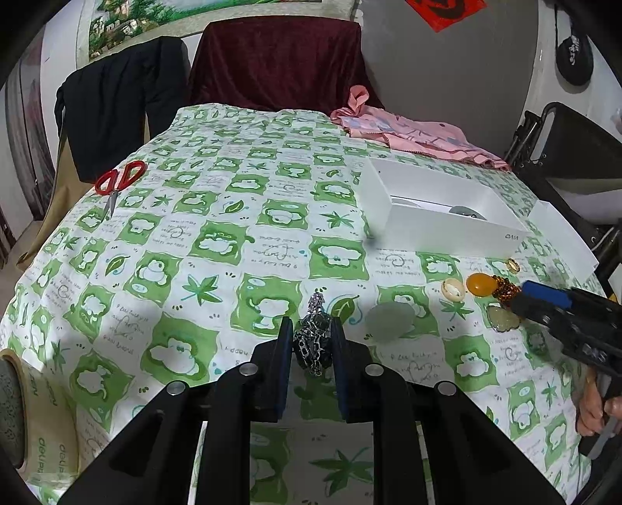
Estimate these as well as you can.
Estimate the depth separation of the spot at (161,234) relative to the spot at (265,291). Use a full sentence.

Subtracting the depth of the spot at (265,291) from that of the spot at (161,234) gives 2.5 cm.

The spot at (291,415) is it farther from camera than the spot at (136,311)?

no

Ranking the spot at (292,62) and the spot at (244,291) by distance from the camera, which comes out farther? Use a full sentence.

Of the spot at (292,62) and the spot at (244,291), the one with the larger depth is the spot at (292,62).

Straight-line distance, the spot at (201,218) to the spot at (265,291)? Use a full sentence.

The distance separating the spot at (201,218) and the spot at (265,291) is roughly 10.2 cm.

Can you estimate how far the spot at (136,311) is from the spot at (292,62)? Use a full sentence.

As the crow flies, the spot at (292,62) to the spot at (136,311) is 62.0 cm.

